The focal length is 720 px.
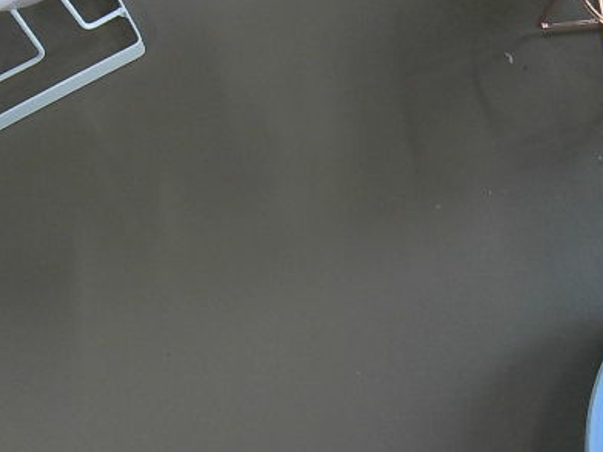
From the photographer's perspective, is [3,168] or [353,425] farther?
[3,168]

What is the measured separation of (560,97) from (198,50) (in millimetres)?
223

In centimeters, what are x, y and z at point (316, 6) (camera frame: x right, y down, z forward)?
(0.9, -13.8, 45.7)

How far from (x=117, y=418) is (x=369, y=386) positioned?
14.2 cm

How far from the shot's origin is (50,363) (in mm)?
401

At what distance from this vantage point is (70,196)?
16.71 inches

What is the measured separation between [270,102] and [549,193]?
0.174 m

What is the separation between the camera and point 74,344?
404 mm

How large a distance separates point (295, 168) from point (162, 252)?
0.094m

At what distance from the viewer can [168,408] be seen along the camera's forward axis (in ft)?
1.306

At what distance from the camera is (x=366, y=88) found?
1.462 ft

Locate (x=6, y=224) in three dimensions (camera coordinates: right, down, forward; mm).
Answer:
(-177, -1, 419)

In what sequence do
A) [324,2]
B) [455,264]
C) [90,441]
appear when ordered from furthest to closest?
1. [324,2]
2. [455,264]
3. [90,441]

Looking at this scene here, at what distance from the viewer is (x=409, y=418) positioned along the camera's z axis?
15.80 inches

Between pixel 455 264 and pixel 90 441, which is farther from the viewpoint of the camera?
pixel 455 264

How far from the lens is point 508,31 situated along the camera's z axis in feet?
1.499

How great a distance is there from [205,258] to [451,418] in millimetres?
165

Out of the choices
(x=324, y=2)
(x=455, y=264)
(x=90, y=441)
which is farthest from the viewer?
(x=324, y=2)

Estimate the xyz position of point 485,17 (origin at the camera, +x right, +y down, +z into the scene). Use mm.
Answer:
(113, -129, 459)

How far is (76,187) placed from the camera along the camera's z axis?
0.426 meters

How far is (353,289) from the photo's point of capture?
0.417 metres

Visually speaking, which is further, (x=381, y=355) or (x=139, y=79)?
(x=139, y=79)

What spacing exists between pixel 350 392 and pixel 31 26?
0.300 m
